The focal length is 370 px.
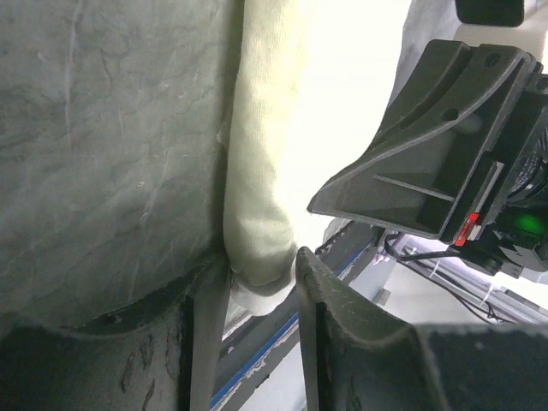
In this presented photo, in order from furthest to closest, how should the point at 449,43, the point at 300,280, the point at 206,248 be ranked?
the point at 449,43 → the point at 206,248 → the point at 300,280

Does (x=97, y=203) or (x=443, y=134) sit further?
(x=443, y=134)

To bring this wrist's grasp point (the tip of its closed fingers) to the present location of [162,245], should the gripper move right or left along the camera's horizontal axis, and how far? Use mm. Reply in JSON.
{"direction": "left", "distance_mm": 29}

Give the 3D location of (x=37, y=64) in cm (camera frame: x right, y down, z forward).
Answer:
(-4.1, -2.4, 6.3)

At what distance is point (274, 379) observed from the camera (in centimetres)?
32.7

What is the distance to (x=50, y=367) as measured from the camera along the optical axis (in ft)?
0.124

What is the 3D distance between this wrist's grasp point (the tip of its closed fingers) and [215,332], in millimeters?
39

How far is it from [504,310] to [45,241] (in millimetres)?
854

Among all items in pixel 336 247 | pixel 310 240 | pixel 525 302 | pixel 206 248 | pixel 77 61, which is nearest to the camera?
pixel 77 61

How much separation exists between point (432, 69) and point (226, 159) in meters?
0.140

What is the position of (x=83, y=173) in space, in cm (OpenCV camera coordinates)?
(-4.2, -0.7, 8.1)

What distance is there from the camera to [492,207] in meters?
0.197

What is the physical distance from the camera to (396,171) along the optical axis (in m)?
0.187

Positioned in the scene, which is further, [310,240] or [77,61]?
[310,240]

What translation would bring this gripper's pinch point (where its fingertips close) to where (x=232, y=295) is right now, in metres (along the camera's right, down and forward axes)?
(-0.012, 0.022, 0.015)

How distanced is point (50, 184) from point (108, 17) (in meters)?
0.035

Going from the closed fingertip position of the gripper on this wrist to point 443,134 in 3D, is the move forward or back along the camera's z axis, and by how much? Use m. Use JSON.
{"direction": "forward", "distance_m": 0.040}

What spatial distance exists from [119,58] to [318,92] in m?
0.059

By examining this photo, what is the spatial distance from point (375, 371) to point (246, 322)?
17.6cm

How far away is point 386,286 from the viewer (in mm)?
998

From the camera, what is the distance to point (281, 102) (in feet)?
0.352

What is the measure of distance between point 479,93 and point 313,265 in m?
0.125

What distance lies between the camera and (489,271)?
40.1cm

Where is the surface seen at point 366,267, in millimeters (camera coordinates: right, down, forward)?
(119, 80, 475)

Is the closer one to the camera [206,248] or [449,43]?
[206,248]

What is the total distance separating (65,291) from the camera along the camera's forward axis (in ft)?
0.304

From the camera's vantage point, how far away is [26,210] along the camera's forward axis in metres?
0.074
